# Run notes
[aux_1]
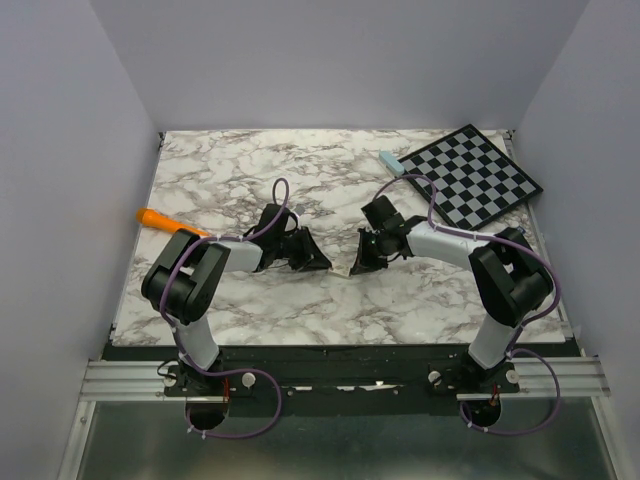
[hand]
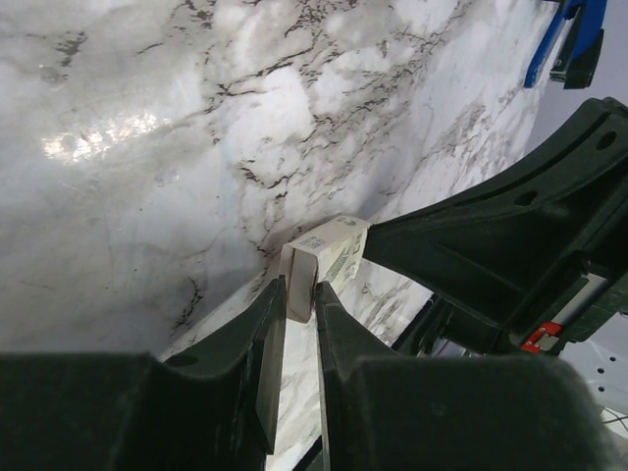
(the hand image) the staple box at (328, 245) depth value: 0.16 metres
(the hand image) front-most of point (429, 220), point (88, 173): Point (88, 173)
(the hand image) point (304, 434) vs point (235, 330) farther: Point (304, 434)
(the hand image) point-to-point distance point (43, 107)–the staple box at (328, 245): 0.10 metres
